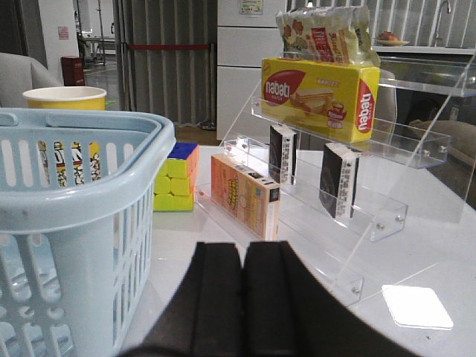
(1) If the similar dark pack at column 281, row 155 and the puzzle cube at column 175, row 178 swapped places, which one would move rightward in the picture, the puzzle cube at column 175, row 178 or the similar dark pack at column 281, row 155?
Solution: the puzzle cube
(2) Sorting the similar dark pack at column 281, row 155 and the puzzle cube at column 175, row 178 by pixel x in descending order, which comes first, the puzzle cube at column 175, row 178 or the similar dark pack at column 281, row 155?
Solution: the similar dark pack
